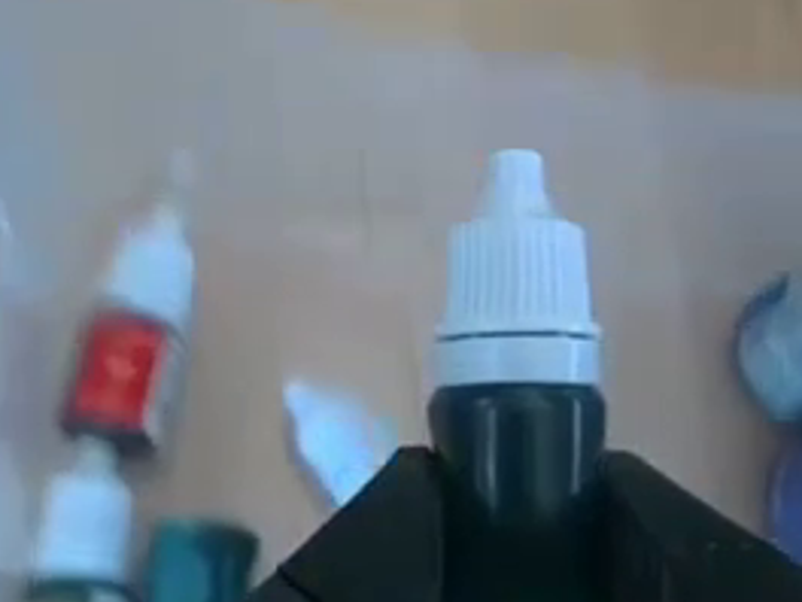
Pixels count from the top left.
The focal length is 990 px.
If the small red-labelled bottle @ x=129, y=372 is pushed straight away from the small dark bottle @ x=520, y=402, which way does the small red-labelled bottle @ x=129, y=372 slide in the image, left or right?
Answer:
left
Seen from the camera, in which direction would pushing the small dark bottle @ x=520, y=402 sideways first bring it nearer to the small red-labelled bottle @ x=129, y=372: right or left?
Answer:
left
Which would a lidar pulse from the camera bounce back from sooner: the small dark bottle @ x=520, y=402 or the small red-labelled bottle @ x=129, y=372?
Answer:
the small dark bottle
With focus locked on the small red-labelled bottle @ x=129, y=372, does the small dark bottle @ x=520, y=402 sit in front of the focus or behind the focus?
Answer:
in front of the focus
